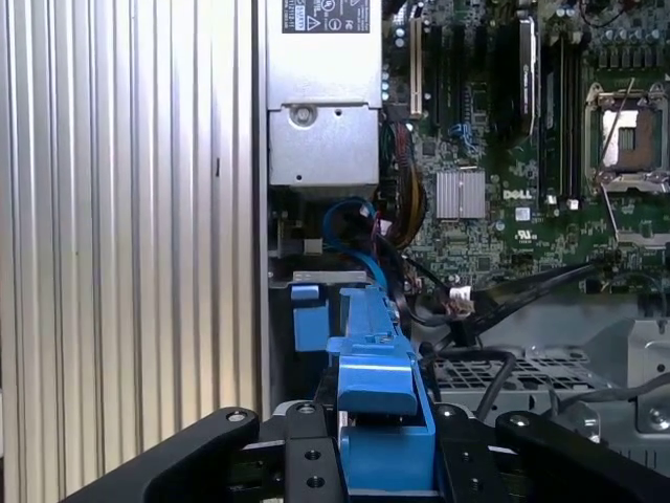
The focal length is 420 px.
How far off is the spot at x=402, y=320 from whoever took this picture? Answer in a sentence.
Answer: The camera sees the spot at x=402, y=320 at a depth of 28.2 cm.
Give me the range from the camera to the spot at x=424, y=15. Answer in a sentence.
Answer: The camera sees the spot at x=424, y=15 at a depth of 36.9 cm.
does the spot at x=574, y=393 sit further than 40 cm away from the lens
(Y/N)
Answer: N
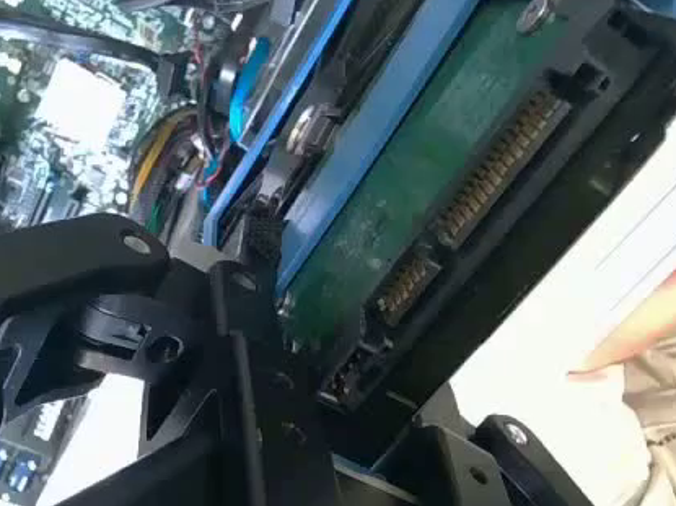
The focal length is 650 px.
How far off is the spot at x=238, y=264 from whoever took this picture? Answer in a sentence.
Answer: The camera sees the spot at x=238, y=264 at a depth of 12.1 cm.
Give me the range from the camera to the spot at x=223, y=322. Answer in a sentence.
Answer: The camera sees the spot at x=223, y=322 at a depth of 10.0 cm.
does the spot at x=518, y=388 sit further than 100 cm away from the lens
(Y/N)
Answer: N
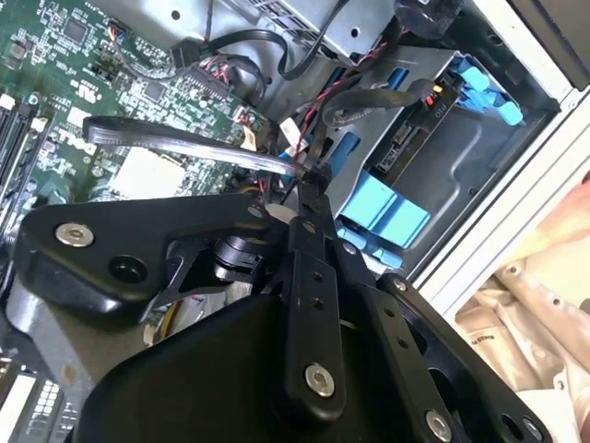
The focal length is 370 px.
How far off is the spot at x=373, y=199 from whoever took this picture? Answer in a sentence.
Answer: The camera sees the spot at x=373, y=199 at a depth of 20.0 cm.
Give me the range from the camera to the spot at x=166, y=226. Answer in a sentence.
Answer: The camera sees the spot at x=166, y=226 at a depth of 8.6 cm.
does the spot at x=190, y=89 sit further than 40 cm away from the lens
(Y/N)
Answer: N
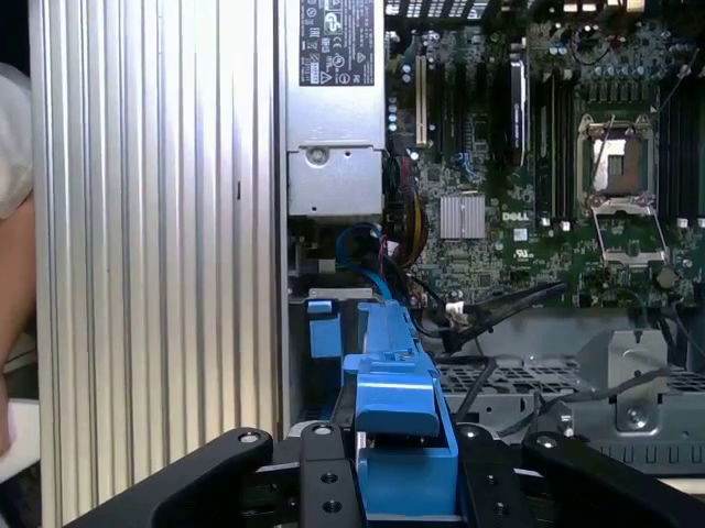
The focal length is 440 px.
How far off is the spot at x=633, y=476 from whoever took this picture? Answer in a sentence.
Answer: The camera sees the spot at x=633, y=476 at a depth of 9.3 cm.
Give me the range from the camera to the spot at x=608, y=70. Answer in a sentence.
Answer: The camera sees the spot at x=608, y=70 at a depth of 41.5 cm.
does the spot at x=358, y=421 sit further than 5 cm away from the lens
(Y/N)
Answer: Y
